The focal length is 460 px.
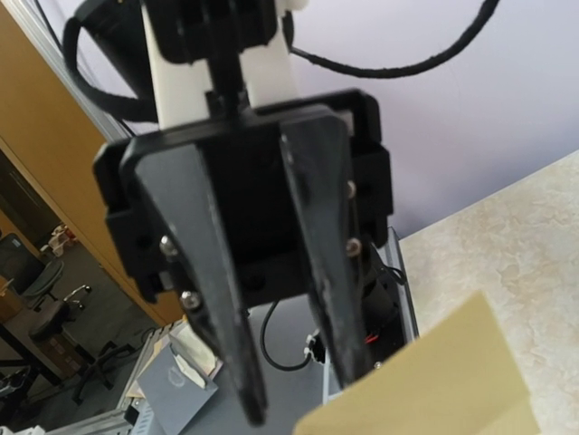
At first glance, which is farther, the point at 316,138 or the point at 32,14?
the point at 32,14

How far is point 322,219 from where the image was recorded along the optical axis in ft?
0.377

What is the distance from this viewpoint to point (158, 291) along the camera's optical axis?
0.172 meters

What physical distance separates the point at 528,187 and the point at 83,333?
391.2 cm

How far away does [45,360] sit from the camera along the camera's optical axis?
10.906ft

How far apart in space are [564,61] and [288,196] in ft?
2.191

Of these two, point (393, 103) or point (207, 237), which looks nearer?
point (207, 237)

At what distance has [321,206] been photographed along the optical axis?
0.117 meters

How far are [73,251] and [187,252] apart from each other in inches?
264.14

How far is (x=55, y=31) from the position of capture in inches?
25.91

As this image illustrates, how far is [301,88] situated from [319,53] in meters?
0.060

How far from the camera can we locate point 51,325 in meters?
2.733

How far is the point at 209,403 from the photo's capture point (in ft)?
2.218

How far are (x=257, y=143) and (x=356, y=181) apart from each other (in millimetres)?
46

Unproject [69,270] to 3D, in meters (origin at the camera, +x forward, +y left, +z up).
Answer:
(5.551, 2.755, -0.672)

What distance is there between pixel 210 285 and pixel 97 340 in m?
3.801

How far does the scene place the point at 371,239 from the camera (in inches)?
7.18

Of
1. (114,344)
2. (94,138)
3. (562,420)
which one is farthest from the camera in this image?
(114,344)

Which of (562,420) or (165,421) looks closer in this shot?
(562,420)

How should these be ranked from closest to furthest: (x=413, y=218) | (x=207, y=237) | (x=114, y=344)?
(x=207, y=237), (x=413, y=218), (x=114, y=344)

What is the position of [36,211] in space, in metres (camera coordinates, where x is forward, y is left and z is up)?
(5.678, 3.294, 0.082)

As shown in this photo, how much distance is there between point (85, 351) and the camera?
3072 millimetres

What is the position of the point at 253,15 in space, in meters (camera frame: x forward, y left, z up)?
(0.126, 0.009, 0.058)
